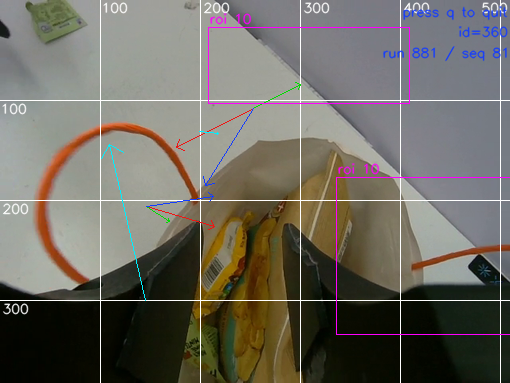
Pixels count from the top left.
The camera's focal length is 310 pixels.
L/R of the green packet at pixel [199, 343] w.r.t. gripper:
left
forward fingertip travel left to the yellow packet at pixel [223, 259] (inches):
3
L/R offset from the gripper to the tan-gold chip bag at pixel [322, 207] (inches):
right: 2
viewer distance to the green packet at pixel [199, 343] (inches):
13
